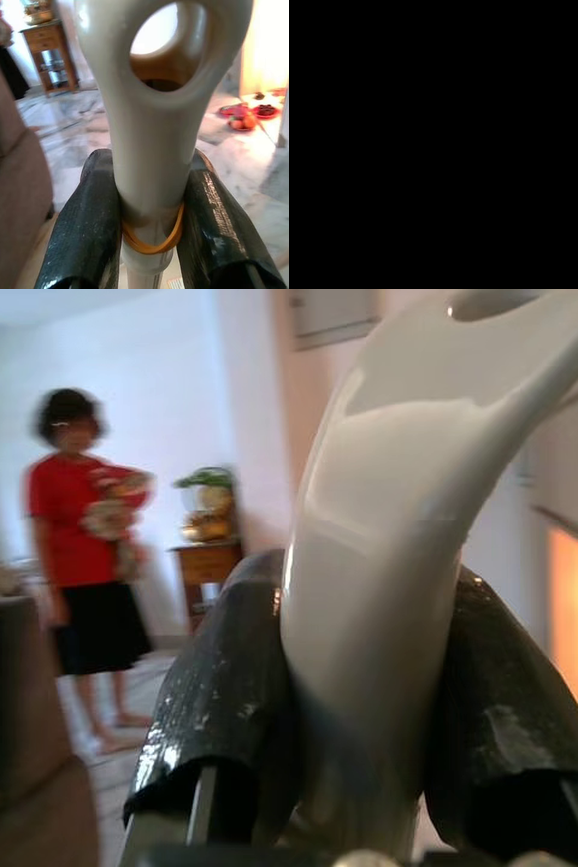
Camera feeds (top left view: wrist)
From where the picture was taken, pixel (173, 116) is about 61 millimetres away.
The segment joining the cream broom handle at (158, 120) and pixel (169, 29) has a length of 26 millimetres.
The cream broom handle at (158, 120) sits 60 millimetres from the camera.
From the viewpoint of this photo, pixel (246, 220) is 63 millimetres away.
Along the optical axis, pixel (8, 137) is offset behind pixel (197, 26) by 741 millimetres.
